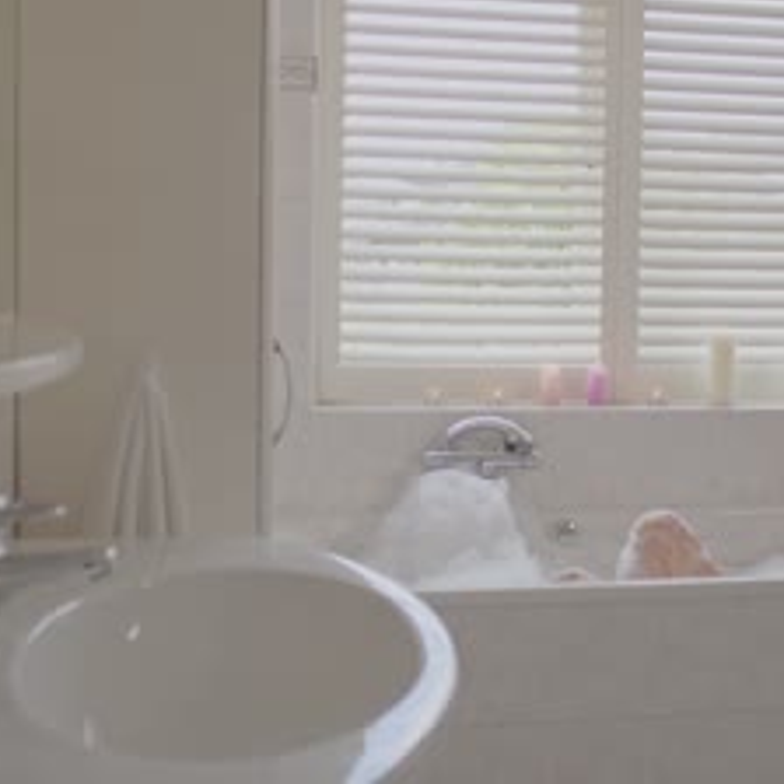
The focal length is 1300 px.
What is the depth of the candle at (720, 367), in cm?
345.5
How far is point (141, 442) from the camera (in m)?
1.858
